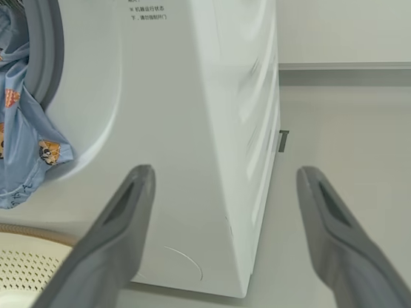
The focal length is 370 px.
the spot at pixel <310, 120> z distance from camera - 34.0 in
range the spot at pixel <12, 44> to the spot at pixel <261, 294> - 18.1 in
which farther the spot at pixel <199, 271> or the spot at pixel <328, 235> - the spot at pixel <199, 271>
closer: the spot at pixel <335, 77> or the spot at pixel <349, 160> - the spot at pixel <349, 160>
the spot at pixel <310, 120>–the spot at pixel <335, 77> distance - 8.8 in
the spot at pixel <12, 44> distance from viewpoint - 14.6 in
